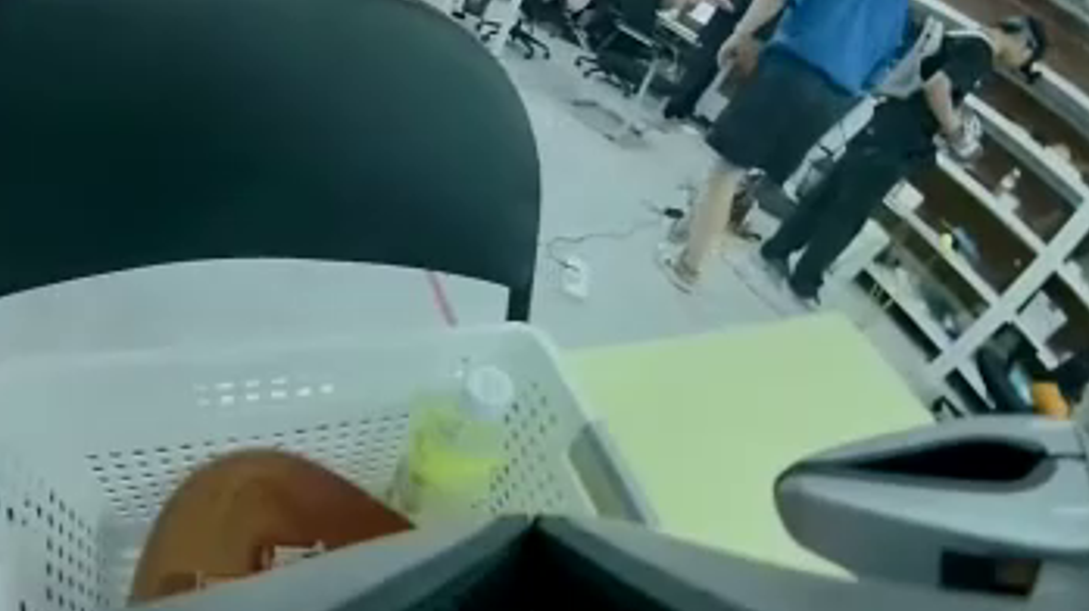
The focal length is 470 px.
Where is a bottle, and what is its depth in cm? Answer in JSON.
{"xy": [457, 441], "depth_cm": 27.8}
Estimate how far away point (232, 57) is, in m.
0.219
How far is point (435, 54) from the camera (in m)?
0.283
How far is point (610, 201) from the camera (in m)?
2.101
